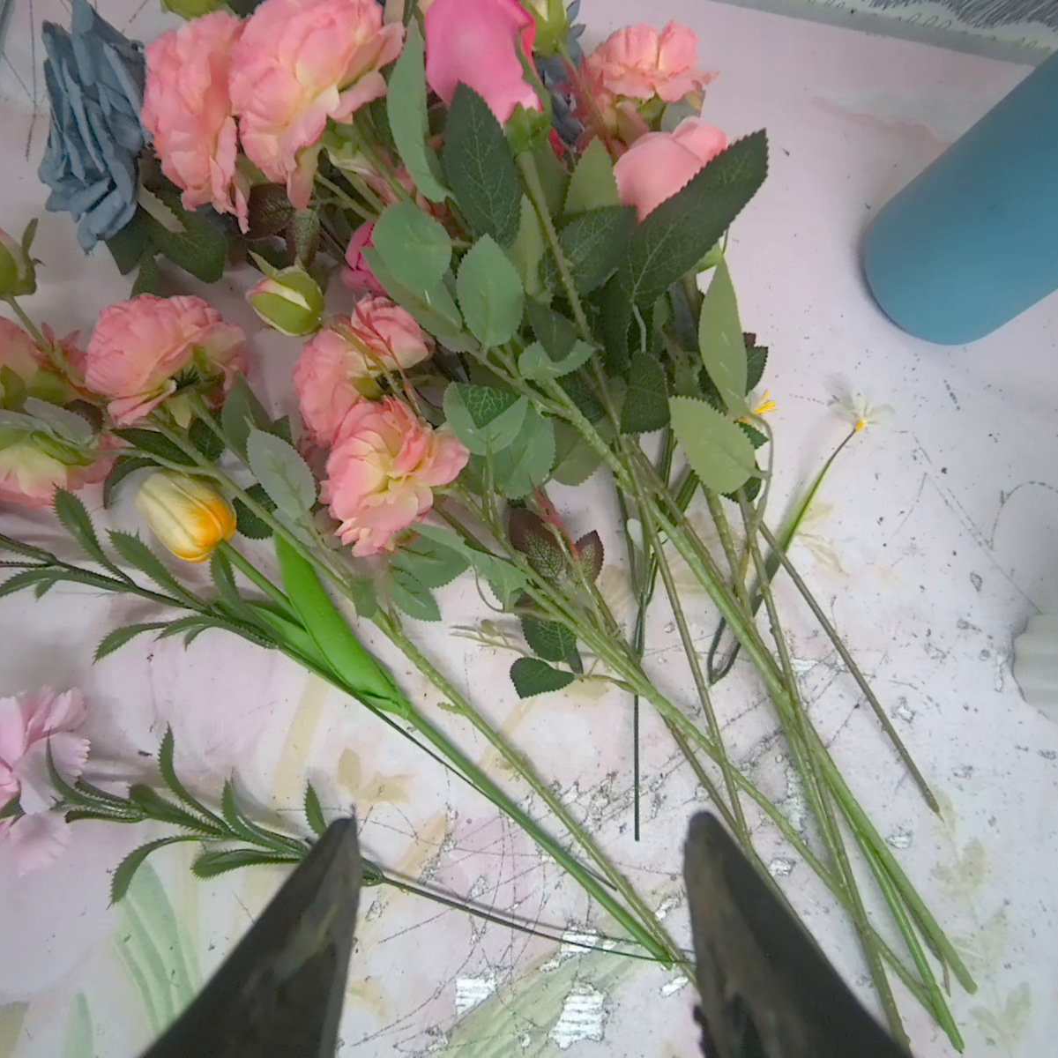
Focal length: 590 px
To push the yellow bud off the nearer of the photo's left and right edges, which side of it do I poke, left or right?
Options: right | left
right
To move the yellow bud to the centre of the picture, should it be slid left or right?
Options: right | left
right
